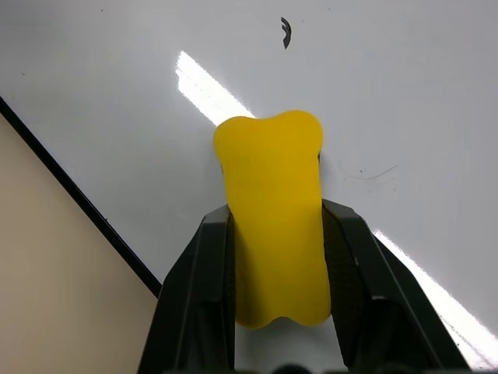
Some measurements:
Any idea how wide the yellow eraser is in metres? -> 0.025 metres
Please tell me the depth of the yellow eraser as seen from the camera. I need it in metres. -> 0.094 metres
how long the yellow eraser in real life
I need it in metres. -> 0.059 metres
